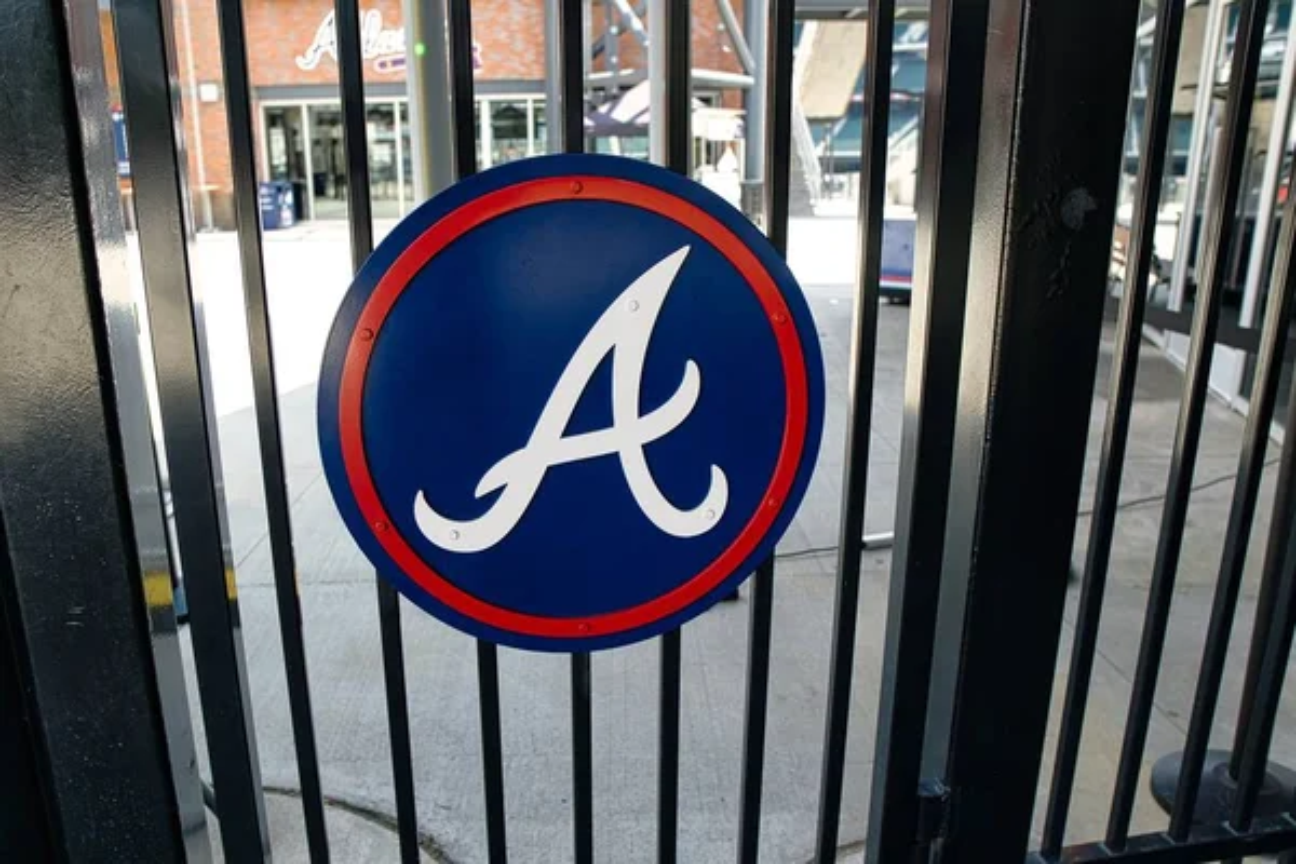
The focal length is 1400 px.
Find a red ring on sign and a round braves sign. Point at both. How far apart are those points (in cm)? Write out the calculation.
Red ring on sign: pixel (471, 223), depth ≈ 159.6 cm
Round braves sign: pixel (571, 402), depth ≈ 165.2 cm
Difference across the image ≈ 23.1 cm
Depth difference = 165.2 - 159.6 = 5.6 cm
Straight-line distance = √(difference across the image² + depth difference²) = √(23.1² + 5.6²) = 23.8 cm
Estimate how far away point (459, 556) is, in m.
1.68
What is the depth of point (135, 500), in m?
1.62
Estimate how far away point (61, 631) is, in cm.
162.4
